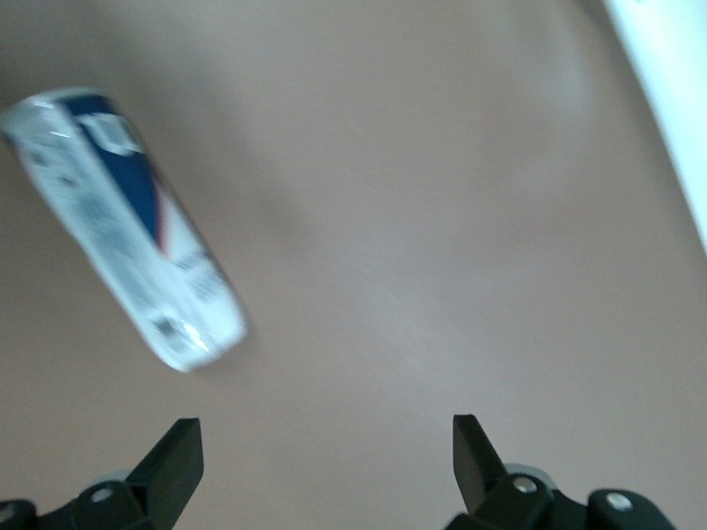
find the forward offset of the can located at (127,226) from the fingertips along the gripper's pointing direction
I need it in inches. Just the number.
Answer: 5.0
What is the two-direction offset between the gripper axis and the can located at (127,226), in inches? Just the number. Use signs: + is left and down.
Answer: (+5.5, -2.8)
